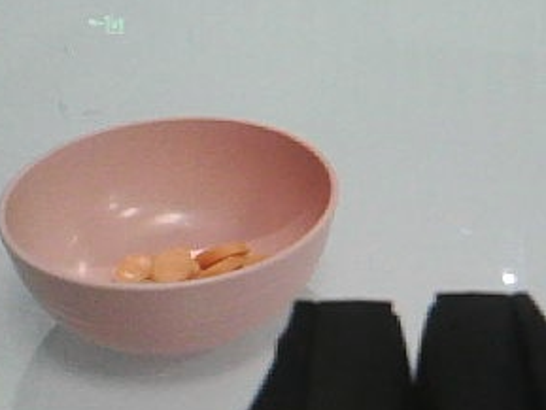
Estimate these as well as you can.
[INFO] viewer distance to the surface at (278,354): 11 cm
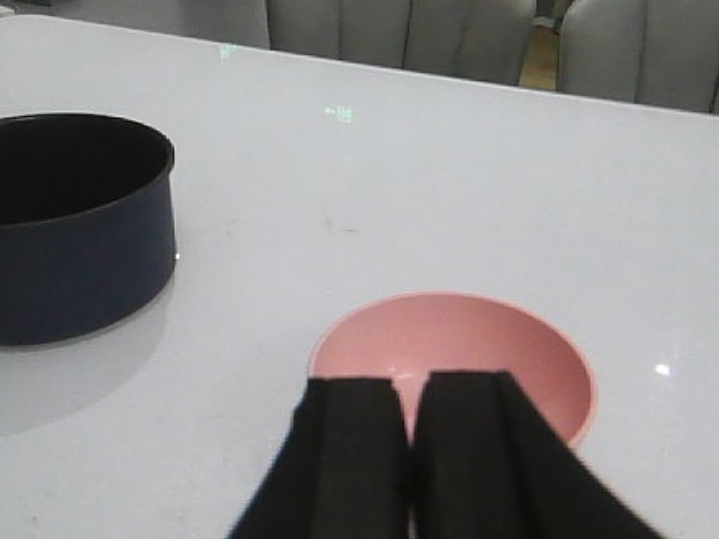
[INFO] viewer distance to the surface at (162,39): 104 cm
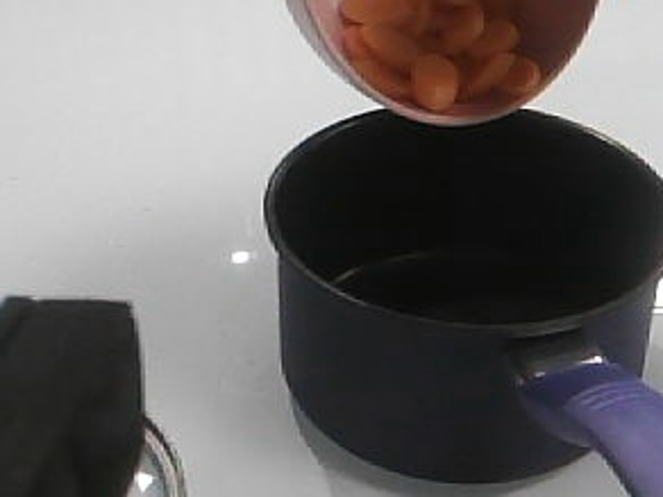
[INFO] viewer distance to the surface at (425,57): 40 cm
